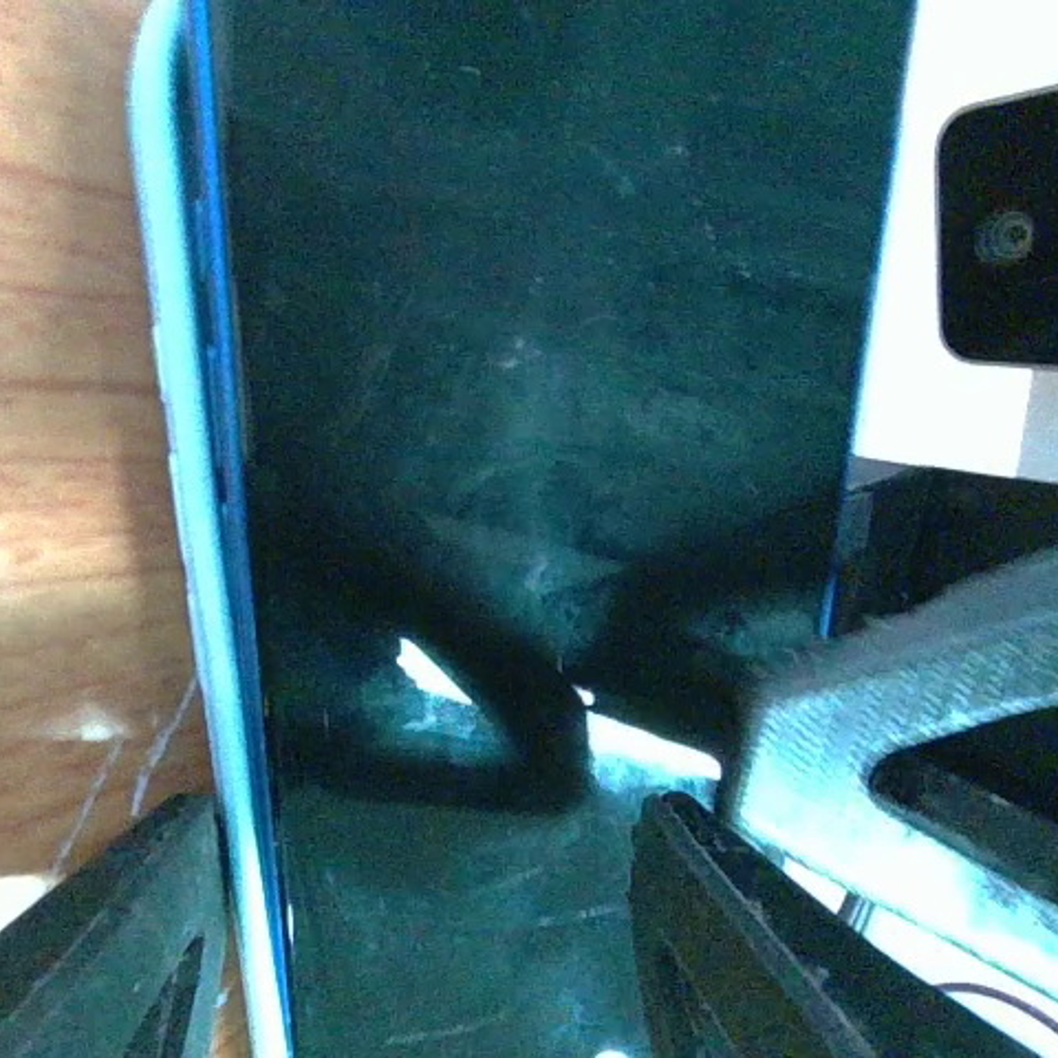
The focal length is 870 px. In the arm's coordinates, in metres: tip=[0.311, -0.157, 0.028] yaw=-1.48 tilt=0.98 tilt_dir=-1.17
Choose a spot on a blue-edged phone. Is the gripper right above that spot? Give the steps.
Blue-edged phone: at (175, 144)
Going straight down, the gripper lands at: (393, 834)
Gap right in the picture ~ -0.019 m
Gap up in the picture ~ 0.072 m
Picture right, in the arm's axes = (cos(yaw), sin(yaw)) = (cos(-1.48), sin(-1.48)) = (0.091, -0.996)
Picture up, in the arm's axes = (-sin(yaw), cos(yaw)) = (0.996, 0.091)
Move = gap right * picture right + gap up * picture up = -0.019 * (0.091, -0.996) + 0.072 * (0.996, 0.091) = (0.070, 0.025) m
Goal = tip + move = (0.311, -0.157) + (0.070, 0.025) = (0.381, -0.132) m
Distance to move = sqrt(0.070**2 + 0.025**2) = 0.074 m
Lined up (within 0.02 m)? 0.074 >= 0.02, so no
